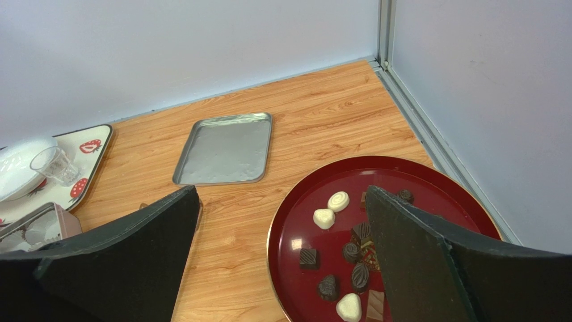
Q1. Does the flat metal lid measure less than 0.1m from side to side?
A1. No

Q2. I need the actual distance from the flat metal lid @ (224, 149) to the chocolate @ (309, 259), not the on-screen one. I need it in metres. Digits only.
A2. 0.300

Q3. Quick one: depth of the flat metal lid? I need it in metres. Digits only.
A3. 0.598

